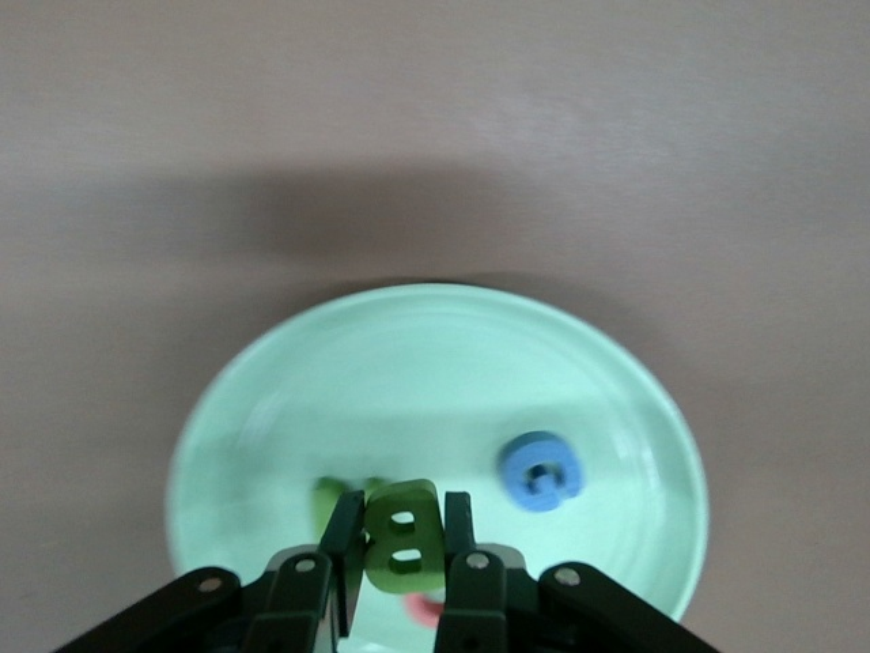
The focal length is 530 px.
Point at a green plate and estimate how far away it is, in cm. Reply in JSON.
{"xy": [403, 381], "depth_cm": 20.2}
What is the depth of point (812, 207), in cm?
18.3
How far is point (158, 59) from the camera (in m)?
0.178
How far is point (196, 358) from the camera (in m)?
0.206
